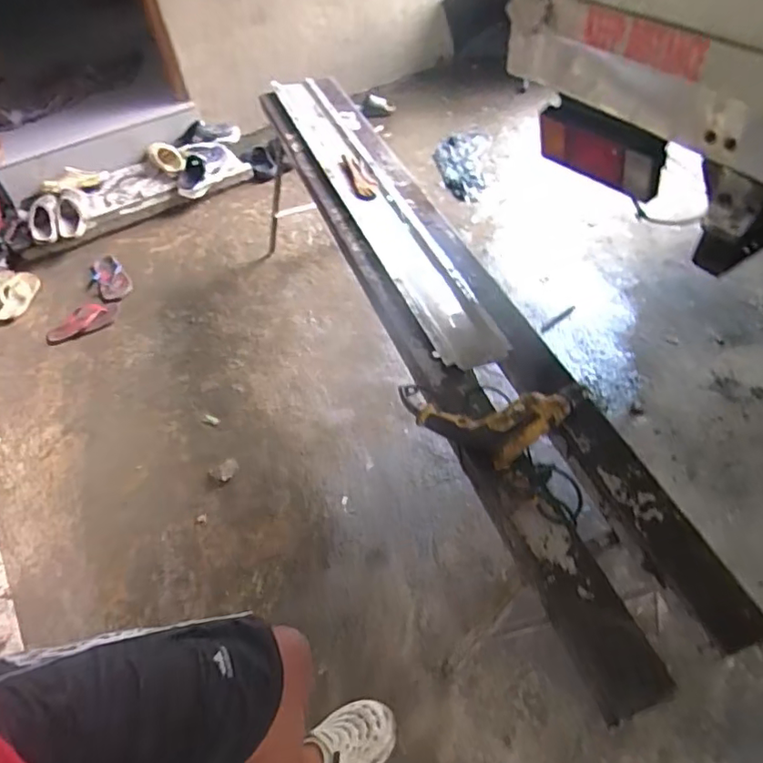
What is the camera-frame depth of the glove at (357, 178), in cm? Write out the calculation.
Edge pixels: (341, 160), (375, 198)
True size across the line of sight ≈ 15.1 cm
Size in pixels = √((375 − 341)² + (198 − 160)²) = 51 px
Focal length ≈ 570 px
Depth = focal length × true size ÷ size in pixels = 570 × 15.1 ÷ 51 = 168.8 cm
